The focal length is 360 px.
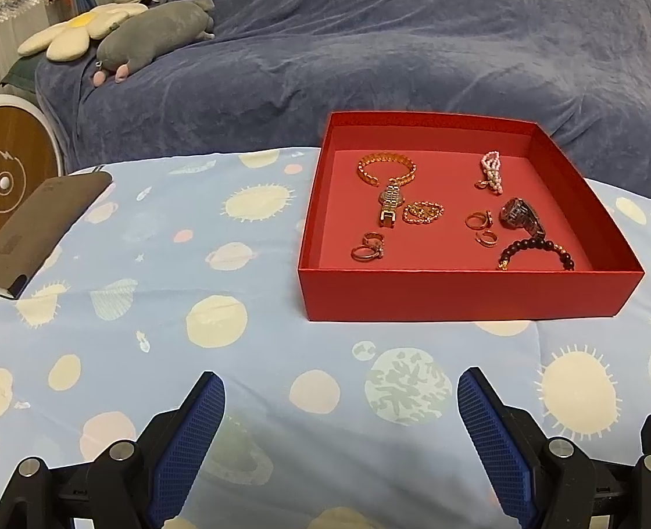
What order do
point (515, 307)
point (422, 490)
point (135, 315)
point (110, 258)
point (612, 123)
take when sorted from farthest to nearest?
point (612, 123)
point (110, 258)
point (135, 315)
point (515, 307)
point (422, 490)

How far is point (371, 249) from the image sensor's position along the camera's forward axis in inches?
11.09

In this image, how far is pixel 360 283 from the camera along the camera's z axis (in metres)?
0.207

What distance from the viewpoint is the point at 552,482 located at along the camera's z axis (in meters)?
0.054

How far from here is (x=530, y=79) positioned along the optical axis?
64.8cm

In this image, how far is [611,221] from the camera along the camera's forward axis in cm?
21.5

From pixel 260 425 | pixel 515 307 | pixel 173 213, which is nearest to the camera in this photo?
pixel 260 425

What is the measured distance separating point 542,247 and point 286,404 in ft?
0.782

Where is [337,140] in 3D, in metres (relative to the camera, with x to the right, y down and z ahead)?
(0.013, -0.139, 0.388)

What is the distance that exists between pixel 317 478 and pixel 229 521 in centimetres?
5.4

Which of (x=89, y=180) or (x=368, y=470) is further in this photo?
(x=89, y=180)

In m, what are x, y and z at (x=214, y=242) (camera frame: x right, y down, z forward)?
(-0.097, -0.020, 0.303)

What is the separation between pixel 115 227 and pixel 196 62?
70.1 cm

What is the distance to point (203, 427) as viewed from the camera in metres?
0.088

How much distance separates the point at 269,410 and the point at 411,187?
244 mm

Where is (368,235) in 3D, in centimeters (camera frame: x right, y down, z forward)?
(3.5, -2.3, 29.0)

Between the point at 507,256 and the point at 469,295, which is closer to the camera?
the point at 469,295

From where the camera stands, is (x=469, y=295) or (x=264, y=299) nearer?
(x=469, y=295)

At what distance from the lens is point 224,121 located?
0.811 m

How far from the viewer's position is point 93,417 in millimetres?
192

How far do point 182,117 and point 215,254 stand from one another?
0.702 meters

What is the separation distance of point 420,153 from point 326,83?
0.453 meters

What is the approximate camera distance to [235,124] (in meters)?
0.811
